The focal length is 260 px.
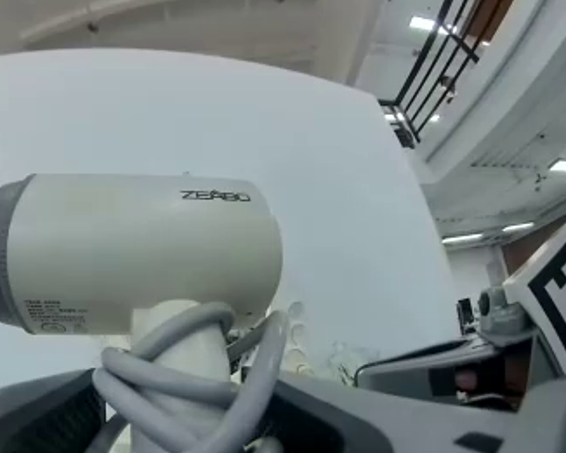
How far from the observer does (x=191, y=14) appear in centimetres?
376.9

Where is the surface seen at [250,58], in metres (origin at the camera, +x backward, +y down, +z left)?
(-4.959, -3.425, 0.430)

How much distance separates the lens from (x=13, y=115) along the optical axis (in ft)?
2.914

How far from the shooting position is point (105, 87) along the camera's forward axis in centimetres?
104.4

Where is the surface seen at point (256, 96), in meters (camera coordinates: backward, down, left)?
(-1.137, -0.583, 0.091)

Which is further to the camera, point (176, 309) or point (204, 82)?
point (204, 82)

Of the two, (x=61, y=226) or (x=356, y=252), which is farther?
(x=356, y=252)

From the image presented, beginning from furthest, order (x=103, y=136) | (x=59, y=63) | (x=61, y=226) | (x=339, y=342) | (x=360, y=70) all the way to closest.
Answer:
(x=360, y=70) > (x=59, y=63) > (x=103, y=136) > (x=339, y=342) > (x=61, y=226)

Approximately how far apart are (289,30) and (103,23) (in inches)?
134.71

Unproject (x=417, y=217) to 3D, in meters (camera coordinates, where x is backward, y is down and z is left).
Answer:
(-1.057, -0.036, -0.522)

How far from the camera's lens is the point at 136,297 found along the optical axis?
0.086m

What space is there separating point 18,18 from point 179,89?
510.4 centimetres

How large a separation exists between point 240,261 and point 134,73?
1486mm

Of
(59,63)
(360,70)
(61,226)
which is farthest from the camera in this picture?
(360,70)

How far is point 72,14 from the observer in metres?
2.842

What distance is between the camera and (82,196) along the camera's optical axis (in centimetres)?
8.1

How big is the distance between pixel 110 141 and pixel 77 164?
0.568 feet

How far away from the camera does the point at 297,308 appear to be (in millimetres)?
759

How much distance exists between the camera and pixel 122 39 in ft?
11.900

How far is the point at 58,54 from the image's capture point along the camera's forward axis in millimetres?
1160

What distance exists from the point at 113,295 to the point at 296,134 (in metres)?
1.075

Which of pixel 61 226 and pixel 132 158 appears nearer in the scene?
pixel 61 226

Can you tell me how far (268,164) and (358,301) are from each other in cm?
55.9
